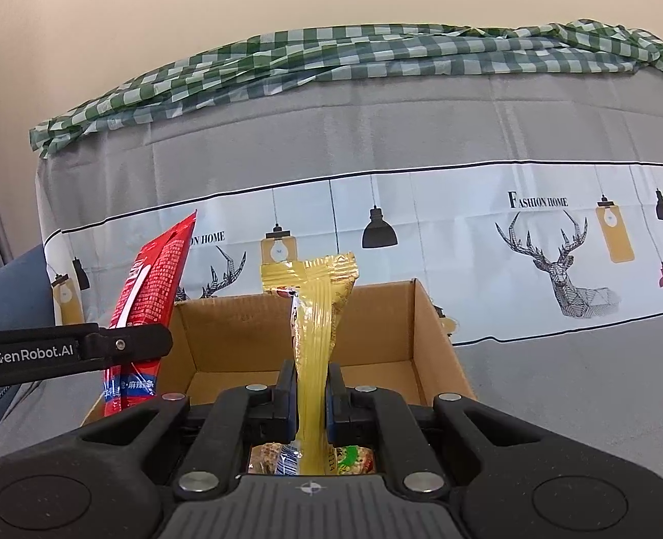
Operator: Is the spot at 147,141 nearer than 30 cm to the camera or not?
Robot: no
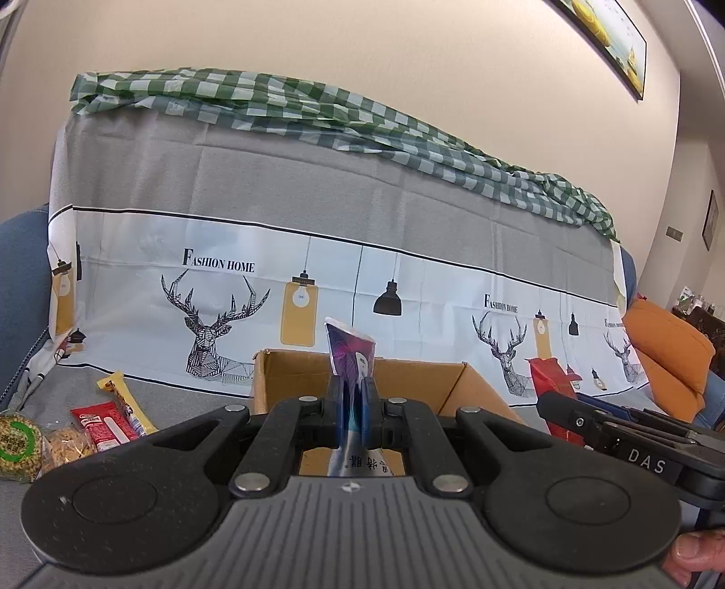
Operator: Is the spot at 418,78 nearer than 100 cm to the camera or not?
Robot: yes
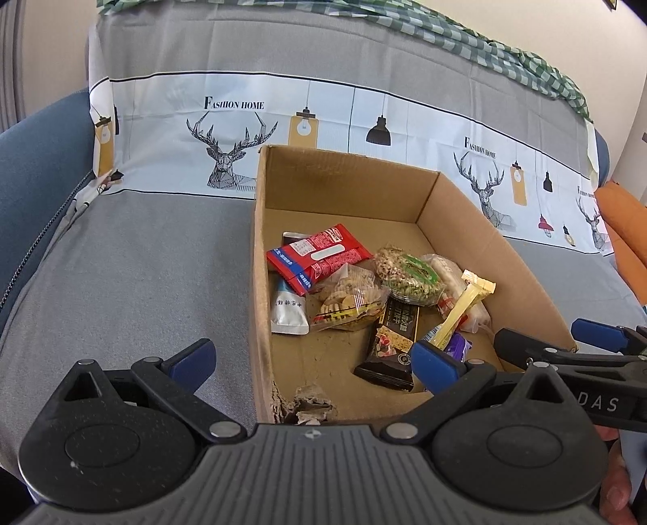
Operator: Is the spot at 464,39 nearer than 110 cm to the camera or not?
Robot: yes
